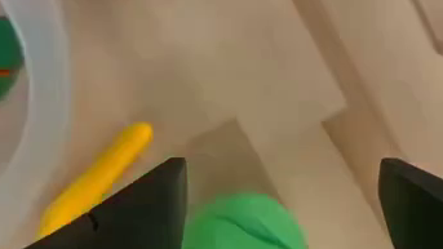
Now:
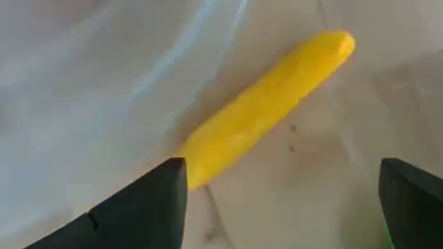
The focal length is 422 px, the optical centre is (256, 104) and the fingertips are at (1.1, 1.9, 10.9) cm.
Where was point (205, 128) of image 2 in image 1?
[56, 202]
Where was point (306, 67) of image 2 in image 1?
[120, 151]
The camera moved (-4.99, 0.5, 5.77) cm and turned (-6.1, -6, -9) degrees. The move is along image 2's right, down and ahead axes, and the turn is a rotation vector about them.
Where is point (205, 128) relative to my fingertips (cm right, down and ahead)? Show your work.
Same point in image 1: (56, 202)
Lens distortion: small
Corrected for the turn = (56, 202) rotated by (6.1, 6, 9) degrees = (102, 126)
Shift in x = 102 - 205 = -103 px
Pixels from centre = 102 - 256 = -154 px
Depth = (focal length · move right - pixels from centre · move ahead) / shift = (422 · (-4.99) - (-154) · 5.77) / (-103) = (-2105.78 - (-888.58)) / (-103) = -1217.2 / (-103) = 11.8 cm
Right of the camera = (x - centre x) · depth / focal length = (205 - 256) · 11.8 / 422 = -1.4 cm
Down from the camera = (y - centre y) · depth / focal length = (128 - 104) · 11.8 / 422 = 0.7 cm
Offset = (right, down, depth) - fingertips = (-1.4, 0.7, 11.8) - (1.1, 1.9, 10.9) = (-2.5, -1.2, 0.9) cm
Would closing now pinch that exact spot? maybe
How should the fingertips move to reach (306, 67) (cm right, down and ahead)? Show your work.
Same point in image 1: (120, 151)
Lens distortion: small
Corrected for the turn = (120, 151) rotated by (6.1, 6, 9) degrees = (166, 88)
Shift in x = 166 - 306 = -140 px
Pixels from centre = 166 - 256 = -90 px
Depth = (focal length · move right - pixels from centre · move ahead) / shift = (422 · (-4.99) - (-90) · 5.77) / (-140) = (-2105.78 - (-519.3)) / (-140) = -1586.48 / (-140) = 11.3 cm
Right of the camera = (x - centre x) · depth / focal length = (306 - 256) · 11.3 / 422 = 1.3 cm
Down from the camera = (y - centre y) · depth / focal length = (67 - 104) · 11.3 / 422 = -1.0 cm
Offset = (right, down, depth) - fingertips = (1.3, -1.0, 11.3) - (1.1, 1.9, 10.9) = (0.2, -2.9, 0.4) cm
Would closing now pinch that exact spot? no
